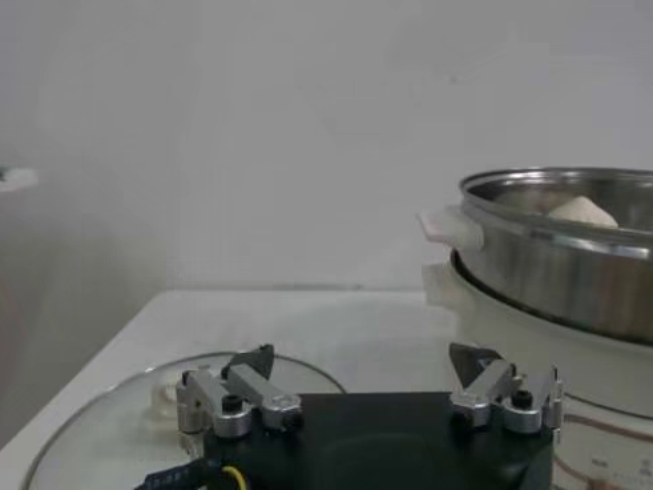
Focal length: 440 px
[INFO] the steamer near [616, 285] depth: 10 inches
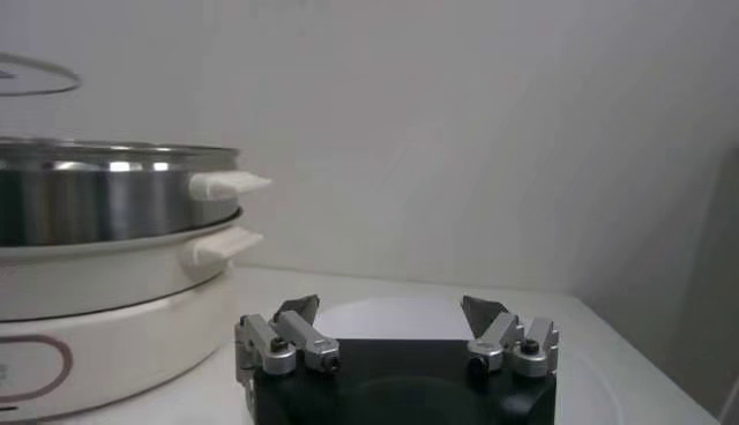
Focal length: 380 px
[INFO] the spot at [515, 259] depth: 26 inches
